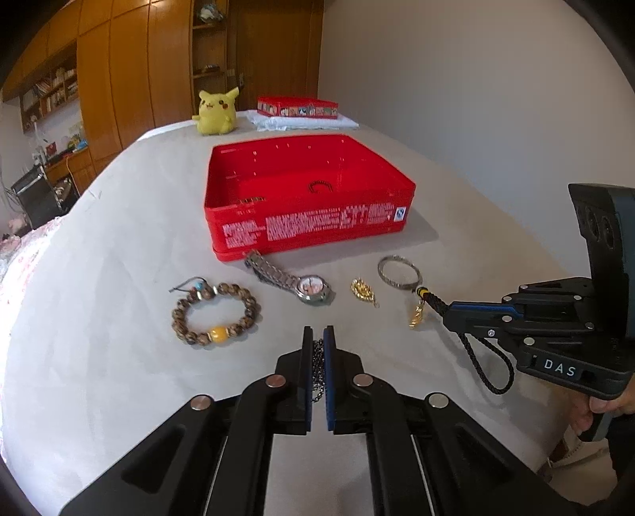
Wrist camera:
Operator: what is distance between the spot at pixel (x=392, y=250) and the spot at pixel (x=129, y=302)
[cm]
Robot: 31.2 cm or so.
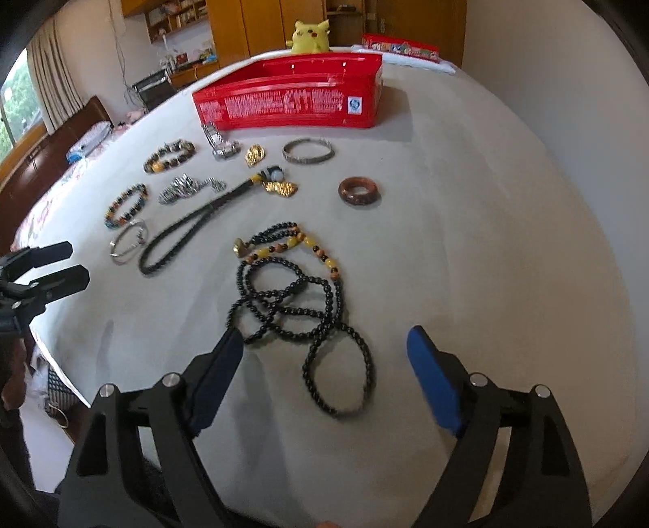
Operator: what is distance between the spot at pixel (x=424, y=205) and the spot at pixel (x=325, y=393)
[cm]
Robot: 14.8 cm or so.
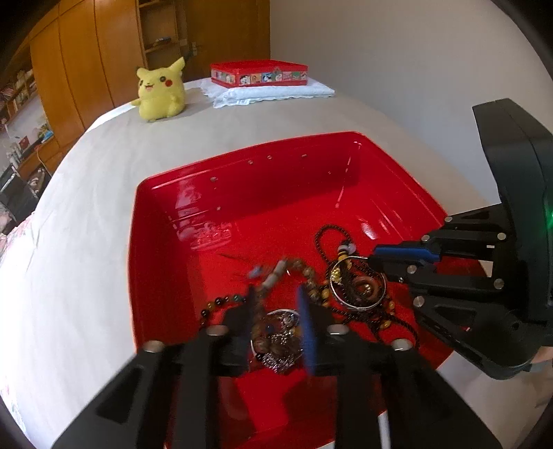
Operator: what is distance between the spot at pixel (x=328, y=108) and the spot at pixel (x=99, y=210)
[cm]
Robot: 52.8 cm or so.
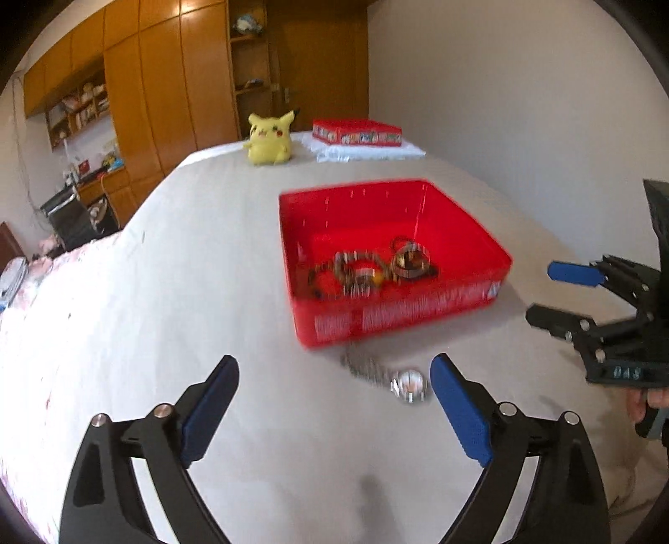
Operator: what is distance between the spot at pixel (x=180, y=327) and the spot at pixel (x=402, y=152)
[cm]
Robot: 75.6 cm or so.
